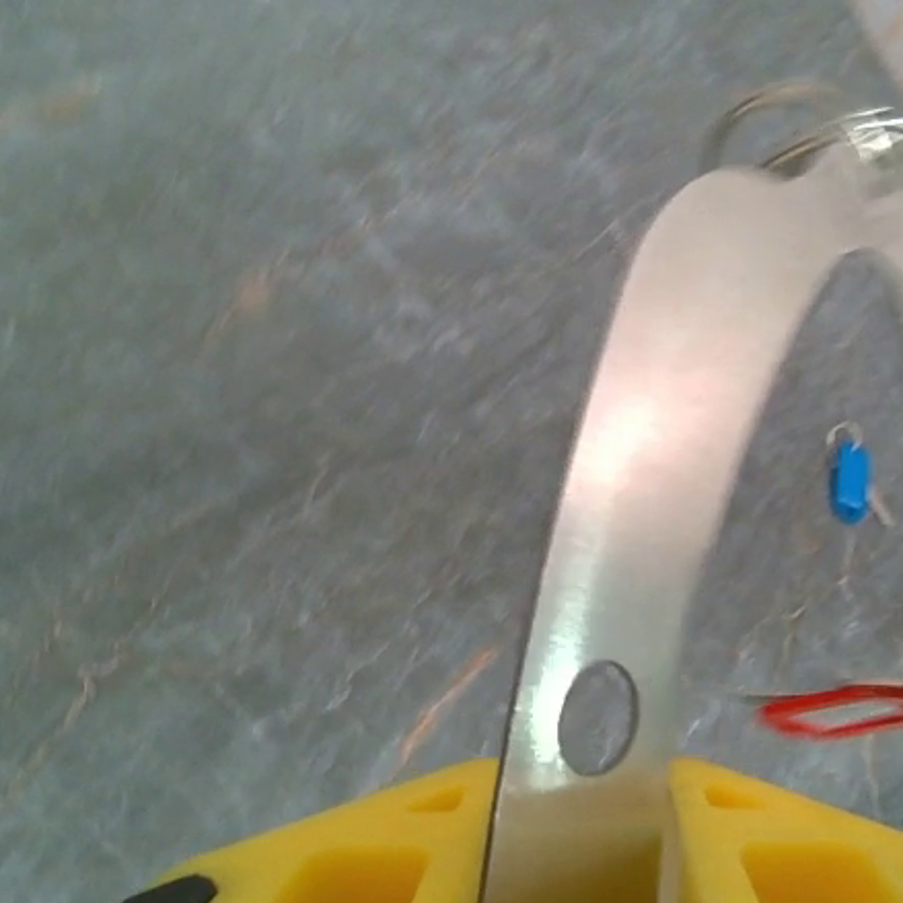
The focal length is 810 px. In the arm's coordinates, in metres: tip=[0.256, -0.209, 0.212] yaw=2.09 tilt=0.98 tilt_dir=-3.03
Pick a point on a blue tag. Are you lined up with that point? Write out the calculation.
Blue tag: pixel (850, 478)
Going straight down, the gripper lands at: (267, 833)
Offset right in the picture: about 0.277 m
Offset up in the picture: about 0.180 m
Picture right, in the arm's axes = (cos(yaw), sin(yaw)) = (cos(2.09), sin(2.09)) = (-0.496, 0.868)
Picture up, in the arm's axes = (-sin(yaw), cos(yaw)) = (-0.868, -0.496)
Move = offset right * picture right + offset up * picture up = 0.277 * (-0.496, 0.868) + 0.180 * (-0.868, -0.496) = (-0.294, 0.151) m
Goal = tip + move = (0.256, -0.209) + (-0.294, 0.151) = (-0.038, -0.058) m
Distance to move = sqrt((-0.294)^2 + 0.151^2) = 0.331 m
Lined up (within 0.02 m)? 0.331 >= 0.02, so no
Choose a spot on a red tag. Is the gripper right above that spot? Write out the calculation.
Red tag: pixel (850, 710)
Going straight down, the gripper lands at: (267, 833)
Offset right in the picture: about 0.261 m
Offset up in the picture: about 0.056 m
Picture right, in the arm's axes = (cos(yaw), sin(yaw)) = (cos(2.09), sin(2.09)) = (-0.496, 0.868)
Picture up, in the arm's axes = (-sin(yaw), cos(yaw)) = (-0.868, -0.496)
Move = offset right * picture right + offset up * picture up = 0.261 * (-0.496, 0.868) + 0.056 * (-0.868, -0.496) = (-0.178, 0.199) m
Goal = tip + move = (0.256, -0.209) + (-0.178, 0.199) = (0.078, -0.010) m
Distance to move = sqrt((-0.178)^2 + 0.199^2) = 0.267 m
Lined up (within 0.02 m)? 0.267 >= 0.02, so no
